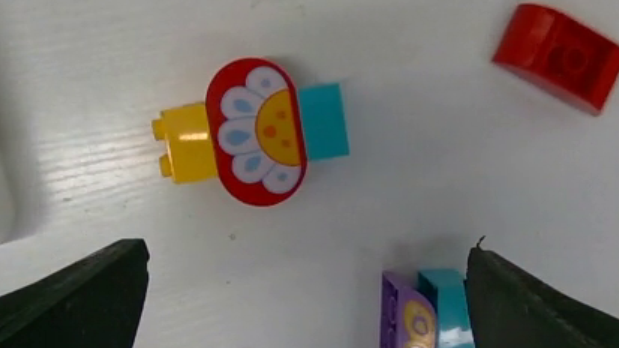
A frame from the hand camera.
**Question:** For a product photo, which of the lego near (544, 48) or the small teal brick near (321, 101) would fit in the smaller light tent?
**Answer:** the small teal brick

**Question:** If the lego near (544, 48) and the small teal brick near (321, 101) were packed into a tray keeping their left-to-right order from the photo, which end would the lego near (544, 48) go in, right or left?
**Answer:** right

**Question:** Should the robot plan a narrower path for the lego near (544, 48) than for the small teal brick near (321, 101)?
**Answer:** no

**Question:** To group a napkin with the lego near (544, 48), which side of the photo, left or right, should it be placed on?
**Answer:** right

**Question:** If the screen darkens row by row starting at the bottom, which of the small teal brick near (321, 101) or the lego near (544, 48) goes dark first?
**Answer:** the small teal brick

